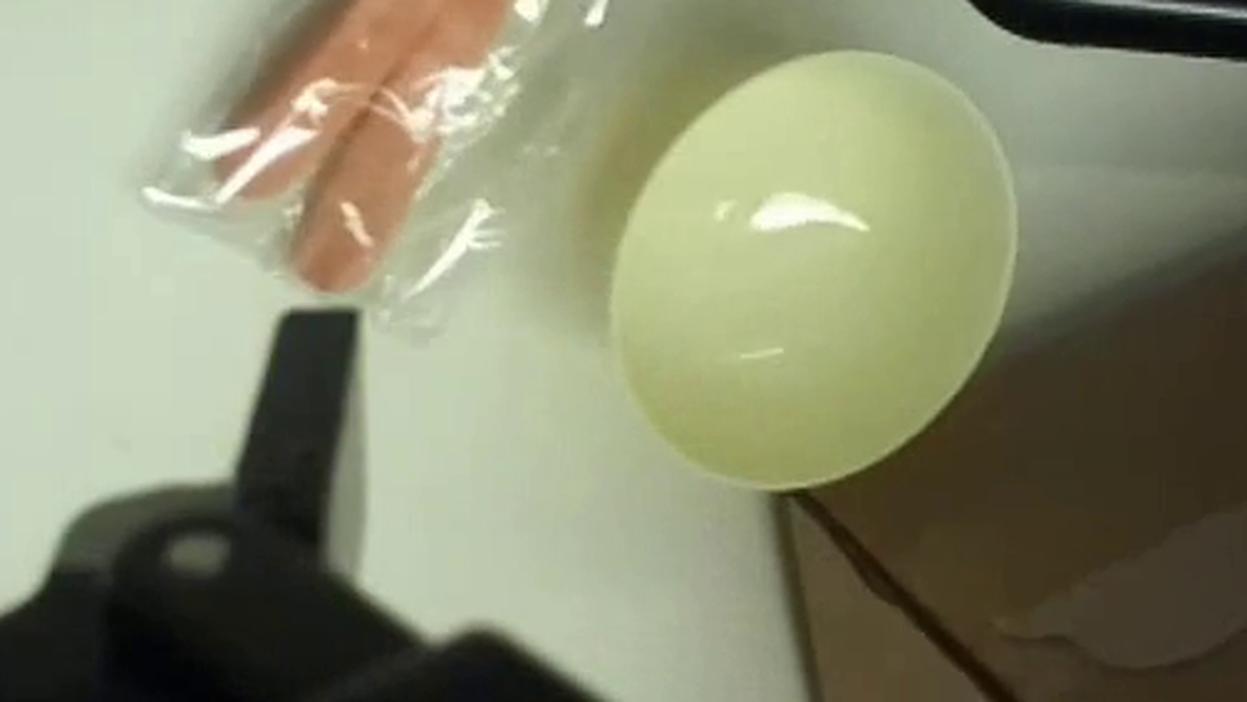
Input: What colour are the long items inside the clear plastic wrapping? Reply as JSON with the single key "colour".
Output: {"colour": "orange"}
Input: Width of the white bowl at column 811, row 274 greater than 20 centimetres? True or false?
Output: false
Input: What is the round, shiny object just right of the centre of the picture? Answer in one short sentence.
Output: It is a shallow, pale bowl.
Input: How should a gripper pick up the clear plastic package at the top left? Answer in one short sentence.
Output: Close gently around the long items inside it, so that the thin plastic doesn't slip or tear.
